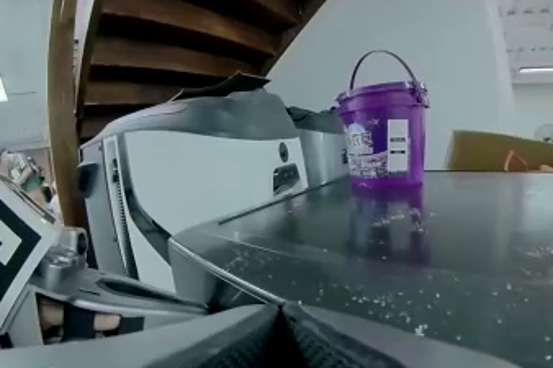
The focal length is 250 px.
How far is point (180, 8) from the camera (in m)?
1.05
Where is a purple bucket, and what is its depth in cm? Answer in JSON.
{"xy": [382, 116], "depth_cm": 37.1}
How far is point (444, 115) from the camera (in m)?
1.20
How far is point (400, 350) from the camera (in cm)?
6.5
